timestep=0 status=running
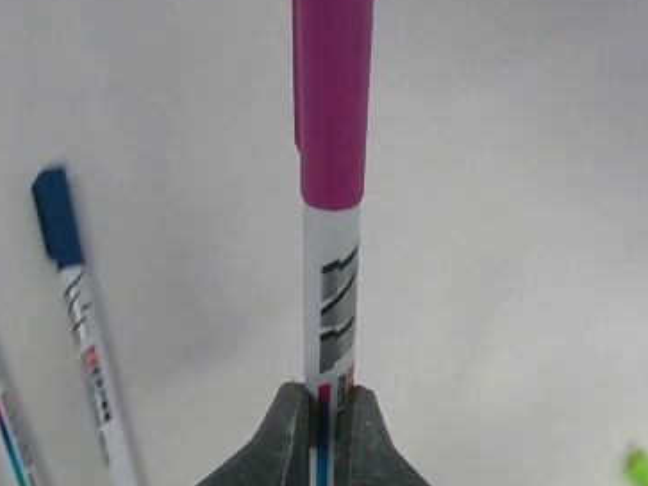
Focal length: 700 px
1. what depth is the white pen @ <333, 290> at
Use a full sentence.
The white pen @ <333, 290> is at a depth of 11.9 cm.
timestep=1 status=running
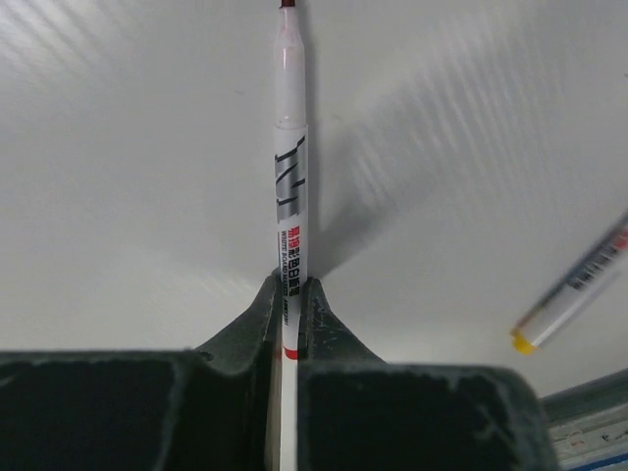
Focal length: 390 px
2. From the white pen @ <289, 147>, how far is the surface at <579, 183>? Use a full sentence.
The actual distance between the white pen @ <289, 147> and the surface at <579, 183> is close to 9.9 cm.
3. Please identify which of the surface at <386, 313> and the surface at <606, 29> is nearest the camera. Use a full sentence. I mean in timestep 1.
Of the surface at <606, 29> and the surface at <386, 313>, the one nearer the lens is the surface at <606, 29>.
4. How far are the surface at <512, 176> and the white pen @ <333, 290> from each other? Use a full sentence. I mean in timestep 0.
Between the surface at <512, 176> and the white pen @ <333, 290>, the distance is 26.0 cm.
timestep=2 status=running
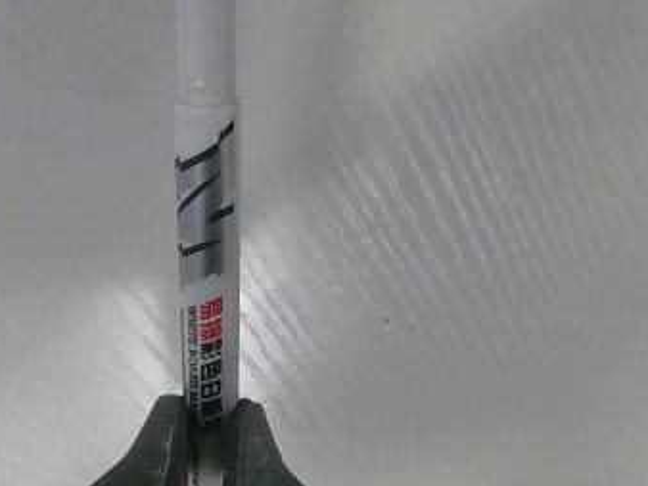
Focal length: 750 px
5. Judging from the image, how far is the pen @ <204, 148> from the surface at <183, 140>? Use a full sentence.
The straight-line distance between the pen @ <204, 148> and the surface at <183, 140> is 0.4 cm.
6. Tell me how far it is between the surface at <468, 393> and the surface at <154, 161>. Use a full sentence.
The distance from the surface at <468, 393> to the surface at <154, 161> is 10.4 cm.
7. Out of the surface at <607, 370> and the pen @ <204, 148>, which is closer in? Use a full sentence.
Out of the surface at <607, 370> and the pen @ <204, 148>, closest to the camera is the pen @ <204, 148>.
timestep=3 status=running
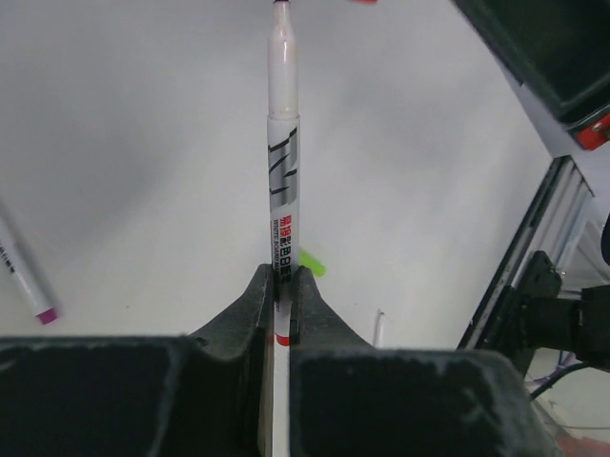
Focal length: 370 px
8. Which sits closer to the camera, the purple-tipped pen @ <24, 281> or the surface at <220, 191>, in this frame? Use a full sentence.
Comparing the purple-tipped pen @ <24, 281> with the surface at <220, 191>, the nearer to the camera is the purple-tipped pen @ <24, 281>.
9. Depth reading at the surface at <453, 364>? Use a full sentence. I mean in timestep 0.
As far as I can tell, the surface at <453, 364> is 31.8 cm from the camera.
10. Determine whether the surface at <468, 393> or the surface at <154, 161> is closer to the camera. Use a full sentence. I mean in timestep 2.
The surface at <468, 393> and the surface at <154, 161> differ in depth, and the closer of them is the surface at <154, 161>.
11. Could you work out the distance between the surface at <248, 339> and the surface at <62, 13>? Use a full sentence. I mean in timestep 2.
The distance from the surface at <248, 339> to the surface at <62, 13> is 8.3 cm.
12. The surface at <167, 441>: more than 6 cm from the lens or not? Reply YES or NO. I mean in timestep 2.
YES
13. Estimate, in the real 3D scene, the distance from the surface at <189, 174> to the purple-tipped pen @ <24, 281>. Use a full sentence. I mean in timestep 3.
The segment joining the surface at <189, 174> and the purple-tipped pen @ <24, 281> has a length of 12.8 cm.
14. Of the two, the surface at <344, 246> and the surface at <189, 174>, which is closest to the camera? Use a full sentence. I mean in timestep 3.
Of the surface at <344, 246> and the surface at <189, 174>, the lower depth value goes to the surface at <189, 174>.
